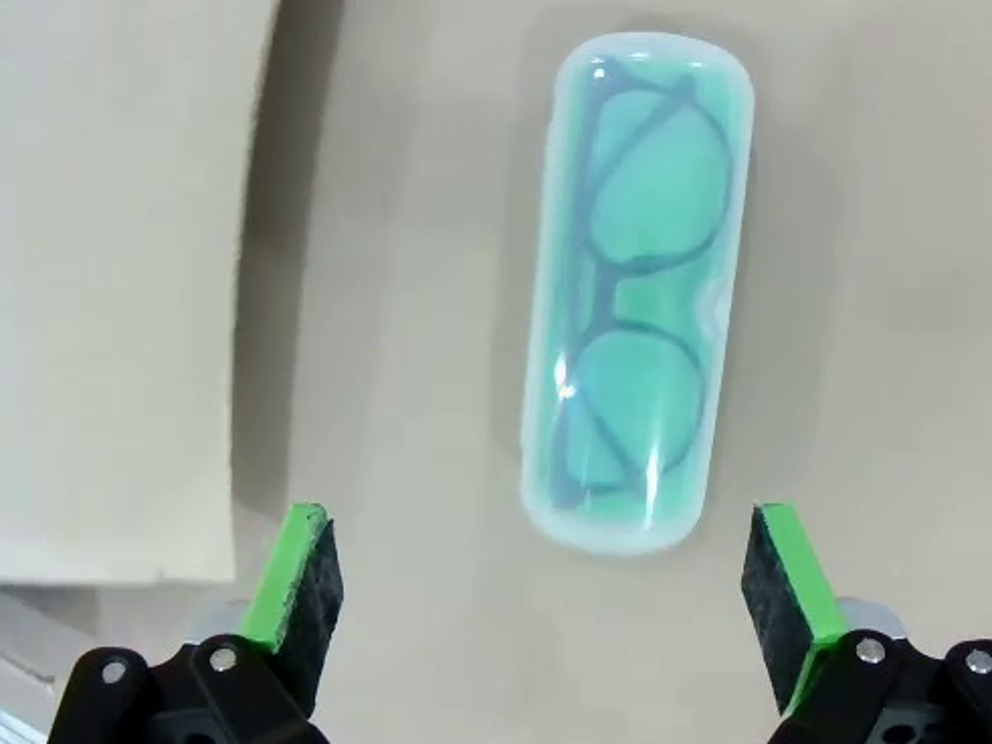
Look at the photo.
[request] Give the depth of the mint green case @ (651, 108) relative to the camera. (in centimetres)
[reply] It's 21.0 centimetres away.
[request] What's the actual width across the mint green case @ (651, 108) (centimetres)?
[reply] I'd estimate 6.1 centimetres.
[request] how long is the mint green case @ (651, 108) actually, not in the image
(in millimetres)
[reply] Estimated 168 millimetres.
